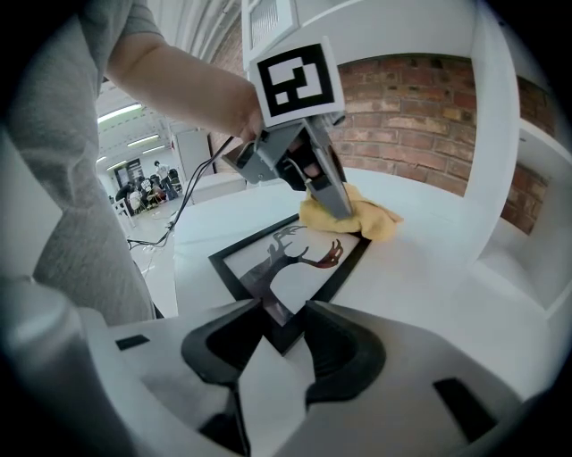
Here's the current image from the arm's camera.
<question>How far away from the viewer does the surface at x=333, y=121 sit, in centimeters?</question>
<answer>approximately 12.0 cm</answer>
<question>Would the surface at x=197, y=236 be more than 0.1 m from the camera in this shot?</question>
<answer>yes</answer>
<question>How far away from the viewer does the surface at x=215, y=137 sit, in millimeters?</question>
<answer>approximately 1637 mm</answer>
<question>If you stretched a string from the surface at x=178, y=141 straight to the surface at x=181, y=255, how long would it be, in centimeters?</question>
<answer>approximately 242.9 cm</answer>
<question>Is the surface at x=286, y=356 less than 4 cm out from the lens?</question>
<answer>no</answer>
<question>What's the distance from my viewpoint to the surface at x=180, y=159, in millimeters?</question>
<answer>approximately 1617 mm</answer>
